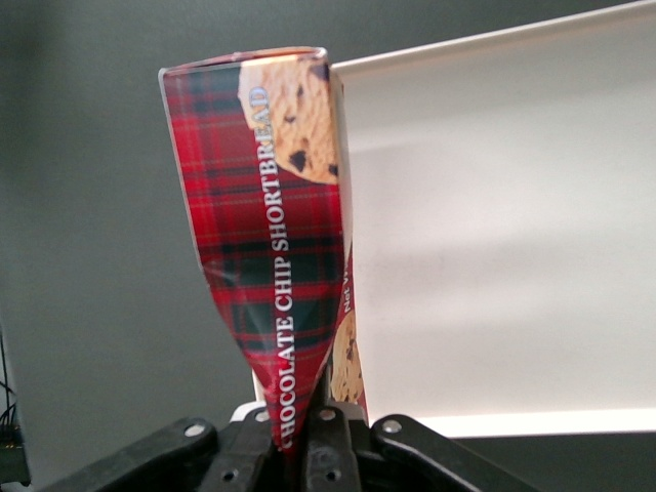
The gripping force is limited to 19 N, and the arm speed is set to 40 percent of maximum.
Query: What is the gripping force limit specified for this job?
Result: The gripping force is limited to 19 N.
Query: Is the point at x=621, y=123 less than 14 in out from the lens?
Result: yes
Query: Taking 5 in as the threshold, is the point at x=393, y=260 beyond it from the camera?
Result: yes
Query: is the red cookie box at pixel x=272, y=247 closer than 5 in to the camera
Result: yes
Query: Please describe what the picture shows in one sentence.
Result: The picture shows a red plaid package labelled "Chocolate Chip Shortbread" pinched between black gripper fingers, with a large white panel or tray to the right and a dark grey background.
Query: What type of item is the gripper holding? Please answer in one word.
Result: Box
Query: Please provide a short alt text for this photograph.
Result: A black gripper grasps a crumpled red tartan box of chocolate chip shortbread beside a white surface.
